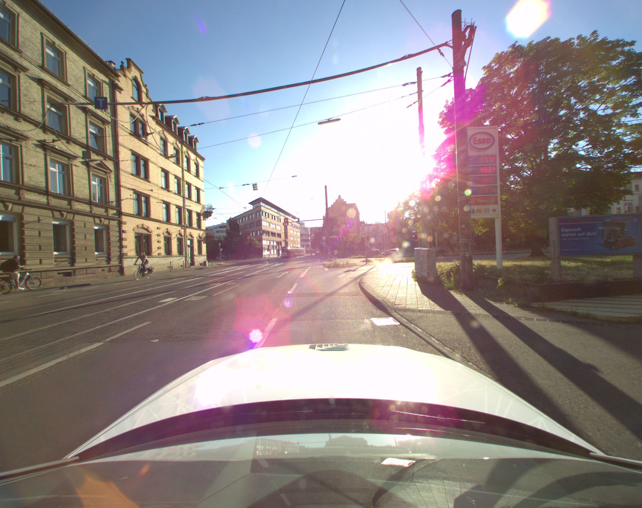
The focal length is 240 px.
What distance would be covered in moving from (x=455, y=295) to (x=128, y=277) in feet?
73.2

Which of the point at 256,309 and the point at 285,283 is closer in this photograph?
the point at 256,309

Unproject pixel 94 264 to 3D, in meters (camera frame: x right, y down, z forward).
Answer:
(-16.16, 0.85, 16.79)

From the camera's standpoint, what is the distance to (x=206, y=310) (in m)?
6.66

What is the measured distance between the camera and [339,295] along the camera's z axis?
853 cm

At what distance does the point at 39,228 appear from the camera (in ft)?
44.1

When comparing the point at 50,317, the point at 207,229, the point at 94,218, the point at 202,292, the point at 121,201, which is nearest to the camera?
the point at 50,317

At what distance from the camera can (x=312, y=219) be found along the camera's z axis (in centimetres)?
3389

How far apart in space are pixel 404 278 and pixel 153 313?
31.2ft

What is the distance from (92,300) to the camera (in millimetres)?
9068

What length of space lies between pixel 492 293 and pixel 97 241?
25565 mm

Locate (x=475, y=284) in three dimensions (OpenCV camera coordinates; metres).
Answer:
(4.86, 1.01, 7.76)

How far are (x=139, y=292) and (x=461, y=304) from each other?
12596mm

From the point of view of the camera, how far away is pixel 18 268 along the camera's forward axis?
11533 millimetres

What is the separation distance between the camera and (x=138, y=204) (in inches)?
839

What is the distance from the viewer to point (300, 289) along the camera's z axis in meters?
10.1

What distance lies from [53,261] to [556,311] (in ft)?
74.1

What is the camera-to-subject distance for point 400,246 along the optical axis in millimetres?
54707

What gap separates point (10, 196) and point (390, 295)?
1915 cm

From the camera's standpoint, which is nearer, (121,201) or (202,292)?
(202,292)

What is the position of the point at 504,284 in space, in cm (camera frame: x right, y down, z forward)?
(482, 85, 647)

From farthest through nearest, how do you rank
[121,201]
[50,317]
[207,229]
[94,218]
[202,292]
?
[207,229]
[121,201]
[94,218]
[202,292]
[50,317]

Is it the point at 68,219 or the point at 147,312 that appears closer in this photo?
the point at 147,312
